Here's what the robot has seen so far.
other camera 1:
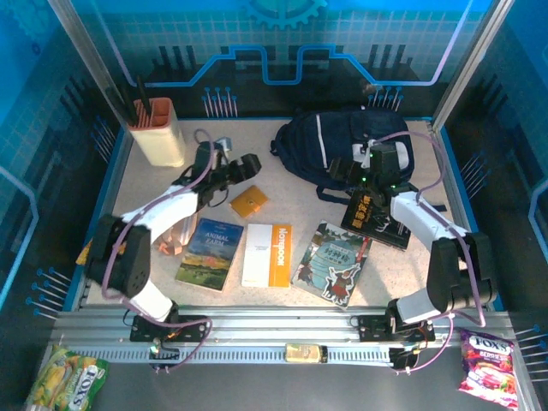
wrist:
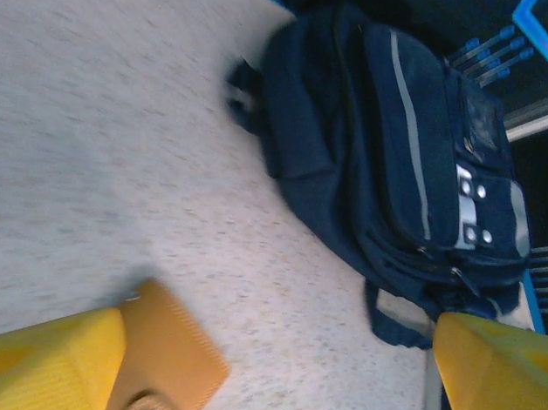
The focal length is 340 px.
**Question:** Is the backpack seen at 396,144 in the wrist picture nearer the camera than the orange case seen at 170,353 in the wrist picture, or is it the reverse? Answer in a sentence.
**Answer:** The orange case is closest.

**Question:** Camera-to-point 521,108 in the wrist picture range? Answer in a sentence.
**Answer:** I'd estimate 26.4 inches.

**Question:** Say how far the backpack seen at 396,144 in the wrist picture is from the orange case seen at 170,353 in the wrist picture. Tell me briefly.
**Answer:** Roughly 10.2 inches in a straight line.

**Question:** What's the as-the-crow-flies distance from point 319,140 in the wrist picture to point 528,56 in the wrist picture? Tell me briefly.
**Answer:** 19.6 inches or so.

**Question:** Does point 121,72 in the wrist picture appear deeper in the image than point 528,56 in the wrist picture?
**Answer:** no

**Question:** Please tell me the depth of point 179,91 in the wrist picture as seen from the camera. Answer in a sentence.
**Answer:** That's 10.6 inches.

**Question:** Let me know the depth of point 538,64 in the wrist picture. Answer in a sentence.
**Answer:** The camera is 21.8 inches from point 538,64 in the wrist picture.

